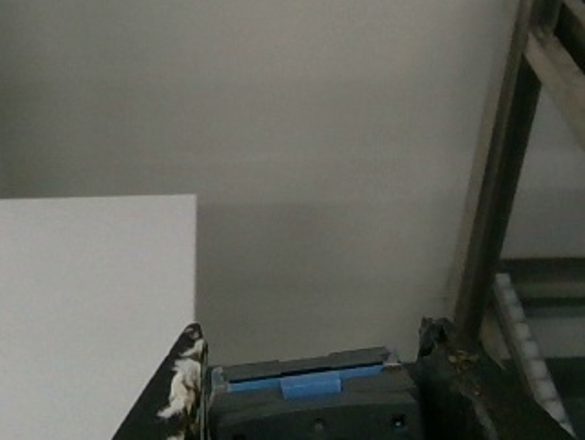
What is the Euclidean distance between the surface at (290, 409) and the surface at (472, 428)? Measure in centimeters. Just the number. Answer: 2.1
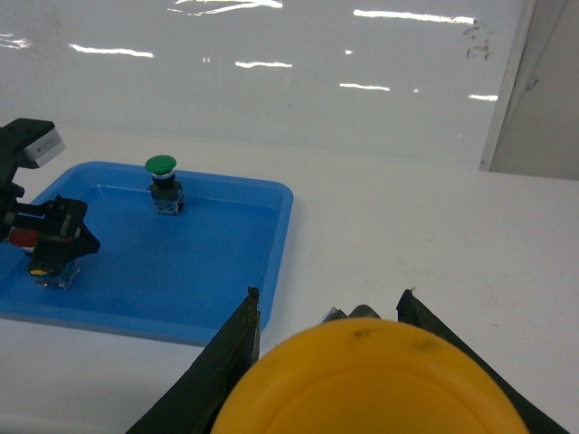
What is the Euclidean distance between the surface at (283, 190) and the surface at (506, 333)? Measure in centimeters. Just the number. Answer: 32.0
